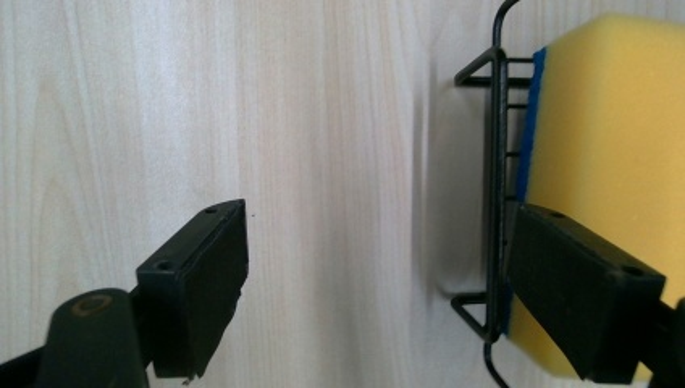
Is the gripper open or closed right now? The gripper is open, with a wide gap between its fingers.
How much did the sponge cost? The photo doesn't show what the sponge cost, so I can't tell.
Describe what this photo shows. A yellow sponge with a blue side sits next to a black wire rack on the right side of the photo. The surface behind them is pale with a wood grain, and two black gripper fingers reach in from the bottom.
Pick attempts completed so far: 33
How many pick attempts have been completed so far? 33 pick attempts
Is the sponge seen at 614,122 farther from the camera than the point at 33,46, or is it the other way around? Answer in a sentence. That would be the point at 33,46.
